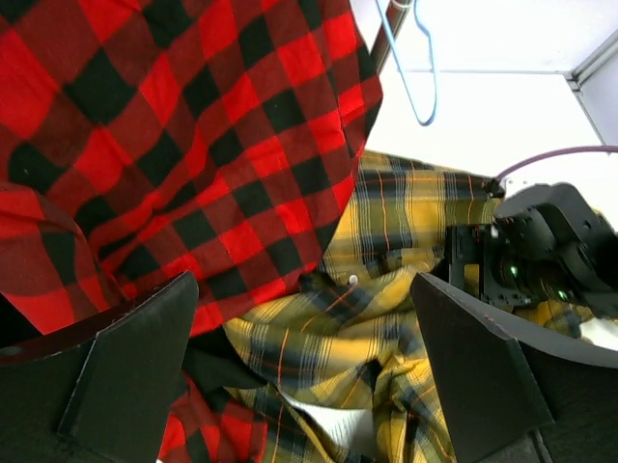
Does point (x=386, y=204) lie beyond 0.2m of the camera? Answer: yes
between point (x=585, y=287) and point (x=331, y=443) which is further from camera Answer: point (x=331, y=443)
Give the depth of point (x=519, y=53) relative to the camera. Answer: roughly 0.762m
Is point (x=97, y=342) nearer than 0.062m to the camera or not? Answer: no
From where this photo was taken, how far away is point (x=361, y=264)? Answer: roughly 0.506m
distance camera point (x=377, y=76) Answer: roughly 0.469m
